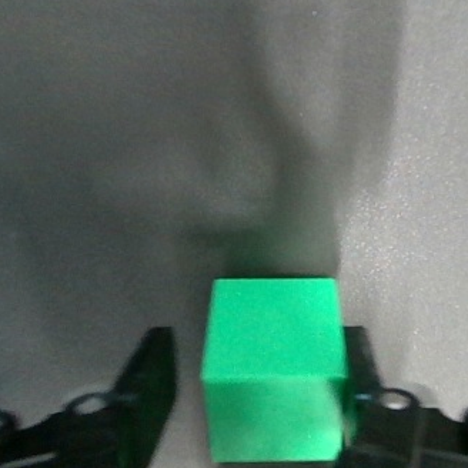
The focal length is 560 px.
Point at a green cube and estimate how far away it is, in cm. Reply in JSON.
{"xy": [274, 361], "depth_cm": 13.2}
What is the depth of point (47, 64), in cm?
13.2
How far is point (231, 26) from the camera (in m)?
0.13
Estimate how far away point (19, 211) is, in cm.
15.1
